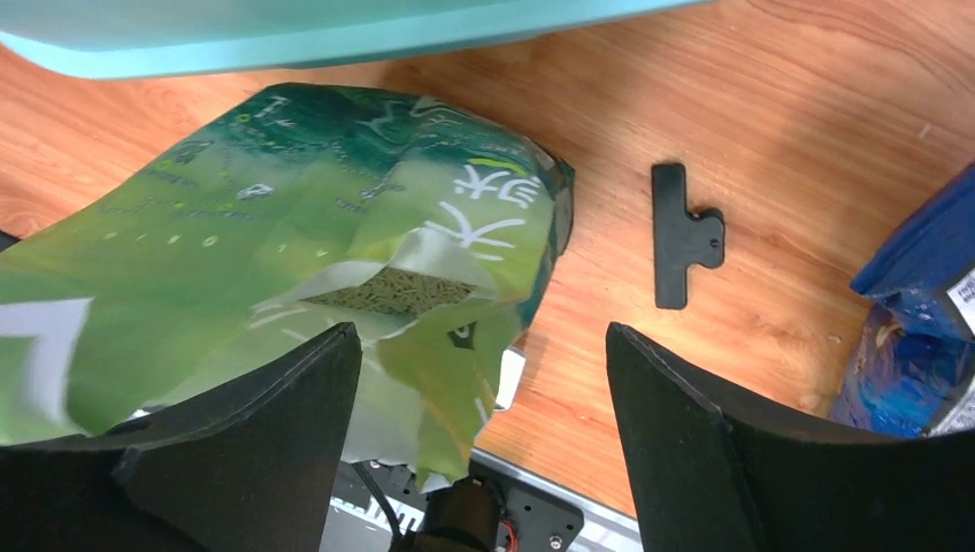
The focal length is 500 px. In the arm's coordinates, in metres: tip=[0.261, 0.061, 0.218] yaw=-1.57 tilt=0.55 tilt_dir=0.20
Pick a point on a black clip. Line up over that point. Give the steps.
Black clip: at (689, 235)
Going straight down, the gripper lands at: (467, 319)
Error right in the picture ≈ 0.116 m
Error up in the picture ≈ -0.018 m, ignoring height (the point only appears above the landing spot because of the viewpoint)
Picture right, in the arm's axes = (cos(yaw), sin(yaw)) = (cos(-1.57), sin(-1.57)) = (0.001, -1.000)
Picture up, in the arm's axes = (-sin(yaw), cos(yaw)) = (1.000, 0.001)
Move = error right · picture right + error up · picture up = 0.116 · (0.001, -1.000) + (-0.018) · (1.000, 0.001) = (-0.018, -0.116) m
Target = tip + move = (0.261, 0.061) + (-0.018, -0.116) = (0.243, -0.055) m
Length of the move = √((-0.018)² + (-0.116)²) = 0.117 m
Lined up before moving (within 0.02 m)? 0.117 ≥ 0.02, so no
